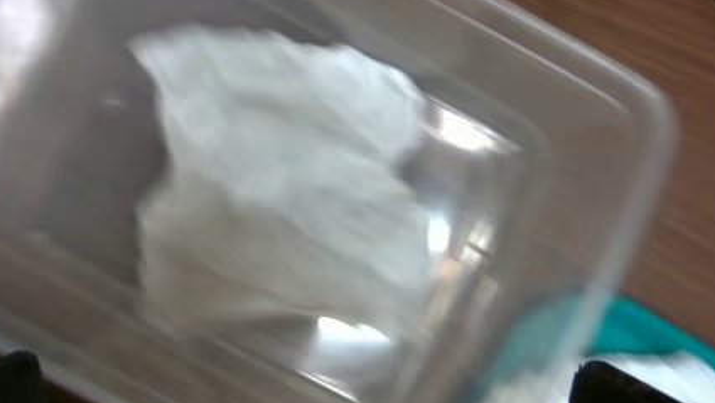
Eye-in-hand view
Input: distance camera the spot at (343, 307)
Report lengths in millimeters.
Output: 274 mm
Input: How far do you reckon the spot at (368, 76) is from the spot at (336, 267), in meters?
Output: 0.095 m
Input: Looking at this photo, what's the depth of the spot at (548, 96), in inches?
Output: 9.2 in
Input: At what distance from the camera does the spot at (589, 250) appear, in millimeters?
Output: 285 mm
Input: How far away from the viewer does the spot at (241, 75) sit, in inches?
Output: 10.1 in
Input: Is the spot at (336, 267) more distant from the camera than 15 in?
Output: no
